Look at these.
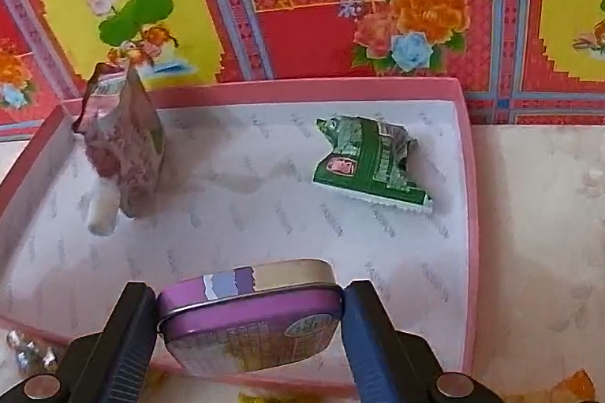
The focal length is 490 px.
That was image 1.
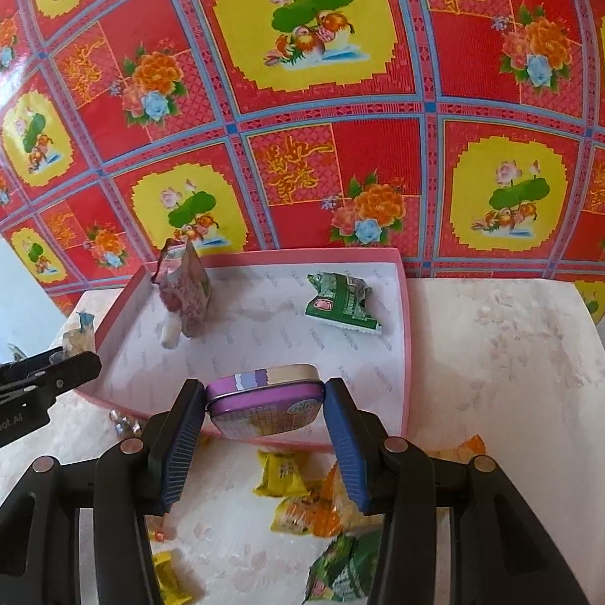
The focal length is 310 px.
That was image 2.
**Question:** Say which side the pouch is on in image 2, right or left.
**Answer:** left

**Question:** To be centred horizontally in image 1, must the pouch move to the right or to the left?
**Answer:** right

